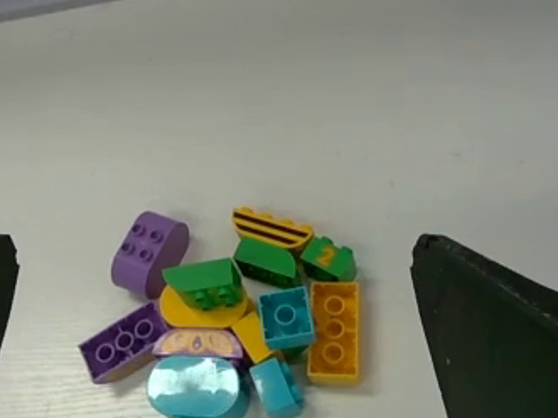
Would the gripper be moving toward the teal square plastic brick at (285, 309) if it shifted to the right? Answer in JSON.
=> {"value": true}
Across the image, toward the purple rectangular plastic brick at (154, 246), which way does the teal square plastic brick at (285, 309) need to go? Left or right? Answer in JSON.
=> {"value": "left"}
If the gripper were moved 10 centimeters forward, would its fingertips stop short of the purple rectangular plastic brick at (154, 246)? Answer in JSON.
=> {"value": true}
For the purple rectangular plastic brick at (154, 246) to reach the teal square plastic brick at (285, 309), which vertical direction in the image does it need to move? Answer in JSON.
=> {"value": "down"}
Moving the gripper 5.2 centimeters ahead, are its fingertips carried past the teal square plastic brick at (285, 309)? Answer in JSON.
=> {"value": false}
